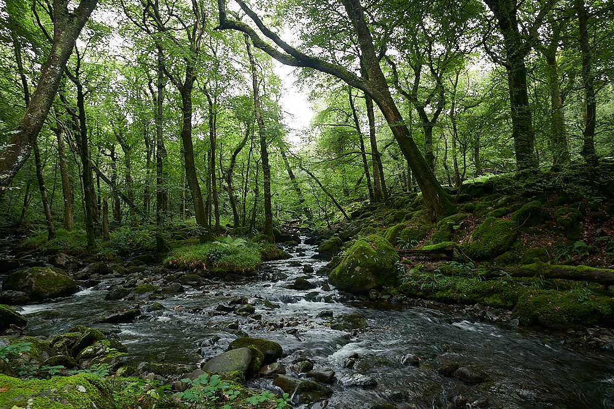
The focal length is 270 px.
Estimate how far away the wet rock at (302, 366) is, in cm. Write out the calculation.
Endpoints: (291, 368), (313, 364)
Real size ~ 36.4 cm
Size in the image = sqrt((313 - 291)**2 + (368 - 364)**2) = 22 px
Depth = focal length * real size / size in the image = 270 * 36.4 / 22 = 446.7 cm
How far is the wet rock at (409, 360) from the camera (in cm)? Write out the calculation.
Endpoints: (401, 359), (421, 359)
Real size ~ 34.3 cm
Size in the image = 421 - 401 = 20 px
Depth = focal length * real size / size in the image = 270 * 34.3 / 20 = 463.1 cm
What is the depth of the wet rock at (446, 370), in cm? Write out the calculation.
Endpoints: (437, 372), (459, 365)
Real size ~ 36.0 cm
Size in the image = sqrt((459 - 437)**2 + (372 - 365)**2) = 23 px
Depth = focal length * real size / size in the image = 270 * 36.0 / 23 = 422.6 cm
